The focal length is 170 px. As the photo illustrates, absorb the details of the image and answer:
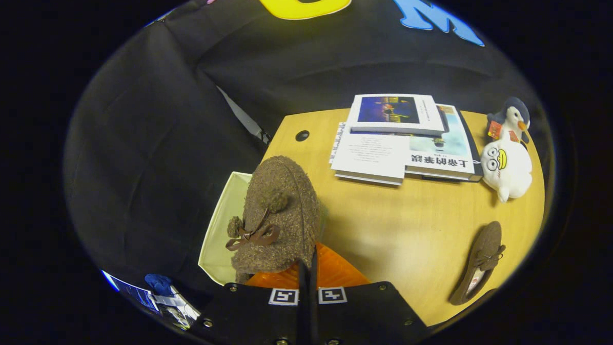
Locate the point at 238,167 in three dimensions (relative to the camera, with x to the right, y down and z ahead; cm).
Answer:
(-40.9, -3.4, 95.8)

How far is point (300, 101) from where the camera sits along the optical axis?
0.696 meters

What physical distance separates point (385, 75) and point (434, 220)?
1.754 ft

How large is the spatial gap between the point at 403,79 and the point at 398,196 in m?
0.457

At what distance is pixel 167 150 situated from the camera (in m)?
0.595

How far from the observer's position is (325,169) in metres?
0.499

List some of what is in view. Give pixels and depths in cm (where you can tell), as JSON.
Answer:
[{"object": "white plush duck", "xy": [506, 165]}, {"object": "brown fuzzy shoe", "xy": [278, 217], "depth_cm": 12.4}, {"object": "storage box", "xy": [222, 227], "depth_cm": 34.2}, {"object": "penguin plush", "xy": [512, 119]}, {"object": "wooden table", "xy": [411, 227], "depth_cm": 30.1}, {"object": "orange ribbed panel", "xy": [334, 273], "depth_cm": 8.6}]

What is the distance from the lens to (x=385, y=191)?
38.1cm

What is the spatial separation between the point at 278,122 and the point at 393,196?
2.465ft

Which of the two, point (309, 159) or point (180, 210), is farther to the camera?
point (180, 210)

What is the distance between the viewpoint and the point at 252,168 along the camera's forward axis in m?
1.049

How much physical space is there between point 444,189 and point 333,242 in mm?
311

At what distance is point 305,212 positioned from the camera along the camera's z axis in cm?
12.5

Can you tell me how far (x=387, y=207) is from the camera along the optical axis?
35.6 cm

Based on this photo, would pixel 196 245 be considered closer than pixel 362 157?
No

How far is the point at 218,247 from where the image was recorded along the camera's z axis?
1.046ft

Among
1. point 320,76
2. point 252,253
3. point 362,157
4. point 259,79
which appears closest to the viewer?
point 252,253

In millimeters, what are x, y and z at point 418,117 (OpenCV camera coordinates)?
(272, -158, 324)
